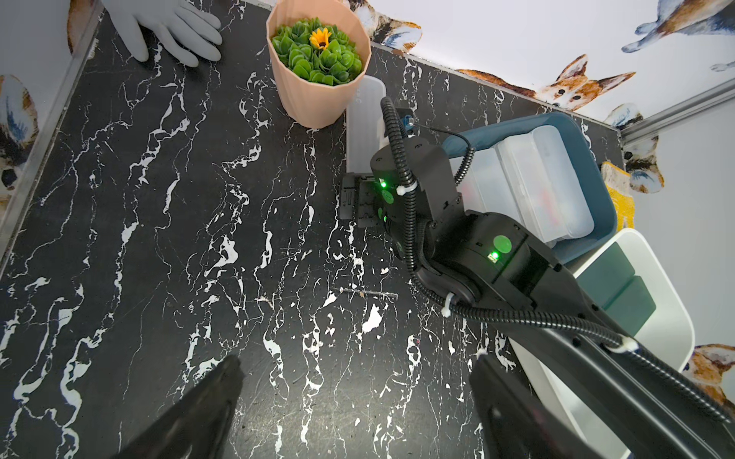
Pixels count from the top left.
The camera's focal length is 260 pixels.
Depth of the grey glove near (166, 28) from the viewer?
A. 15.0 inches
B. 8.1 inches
A. 15.0 inches
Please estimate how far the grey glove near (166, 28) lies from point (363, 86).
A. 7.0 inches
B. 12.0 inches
B. 12.0 inches
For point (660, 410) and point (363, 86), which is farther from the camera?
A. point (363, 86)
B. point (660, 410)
A. point (363, 86)
